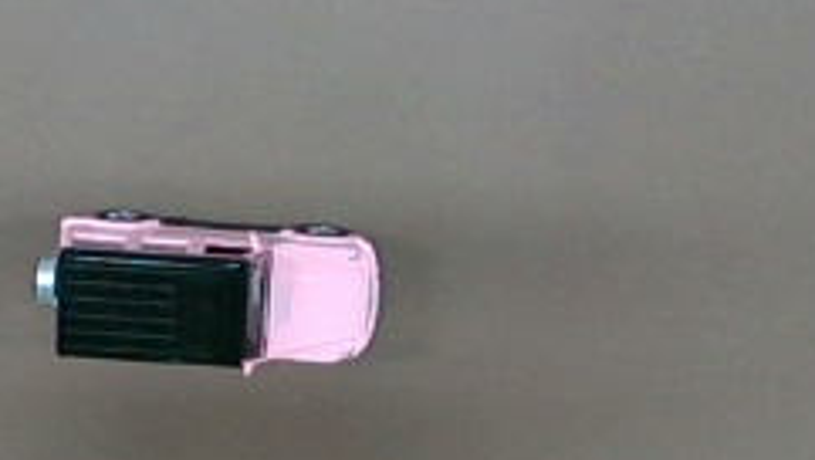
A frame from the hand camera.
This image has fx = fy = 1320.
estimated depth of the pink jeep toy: 483 millimetres
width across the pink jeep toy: 52 millimetres
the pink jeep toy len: 129 millimetres
